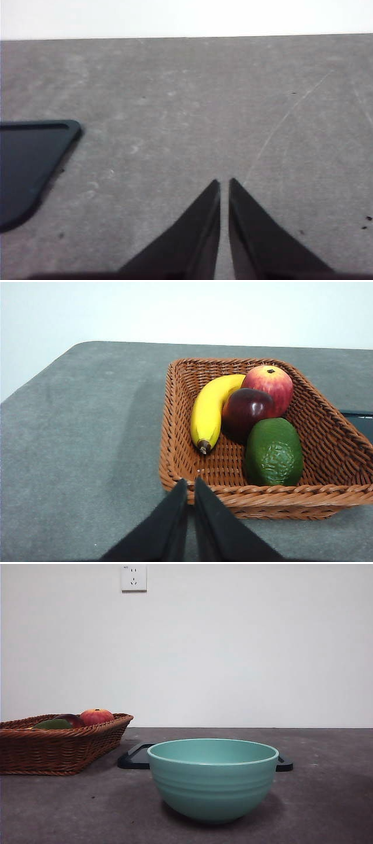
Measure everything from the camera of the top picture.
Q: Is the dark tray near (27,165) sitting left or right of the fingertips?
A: To center on the dark tray near (27,165), the arm must translate left.
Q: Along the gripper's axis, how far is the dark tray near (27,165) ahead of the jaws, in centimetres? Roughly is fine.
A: The gripper's remaining advance to be level with the dark tray near (27,165) is 17 centimetres.
